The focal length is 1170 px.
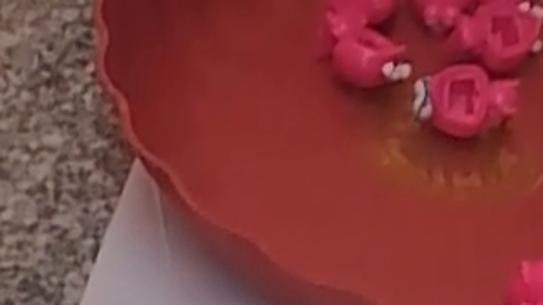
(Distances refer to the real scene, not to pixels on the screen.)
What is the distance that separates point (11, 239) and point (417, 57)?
15.8 centimetres

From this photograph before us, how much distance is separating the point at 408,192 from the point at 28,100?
0.141 m

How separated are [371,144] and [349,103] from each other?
20 millimetres

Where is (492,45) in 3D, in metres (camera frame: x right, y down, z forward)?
(0.082, -0.040, 0.433)

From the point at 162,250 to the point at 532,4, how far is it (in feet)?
0.603

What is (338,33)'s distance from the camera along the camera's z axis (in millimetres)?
424

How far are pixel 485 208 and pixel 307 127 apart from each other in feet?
0.243

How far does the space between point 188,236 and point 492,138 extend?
121 millimetres

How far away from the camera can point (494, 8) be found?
0.445m

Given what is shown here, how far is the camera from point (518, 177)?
15.99 inches

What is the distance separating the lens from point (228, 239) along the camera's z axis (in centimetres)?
35.0

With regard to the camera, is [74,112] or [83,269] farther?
[74,112]

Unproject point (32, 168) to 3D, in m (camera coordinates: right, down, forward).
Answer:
(-0.081, 0.005, 0.399)

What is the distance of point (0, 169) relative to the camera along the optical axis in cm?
39.9

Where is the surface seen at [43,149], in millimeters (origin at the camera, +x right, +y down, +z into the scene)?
(-79, -1, 407)

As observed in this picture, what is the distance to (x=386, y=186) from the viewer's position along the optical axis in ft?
1.317

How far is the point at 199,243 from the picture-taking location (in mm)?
360

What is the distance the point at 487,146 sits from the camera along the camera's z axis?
41.4 cm

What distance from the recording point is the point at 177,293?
0.351m
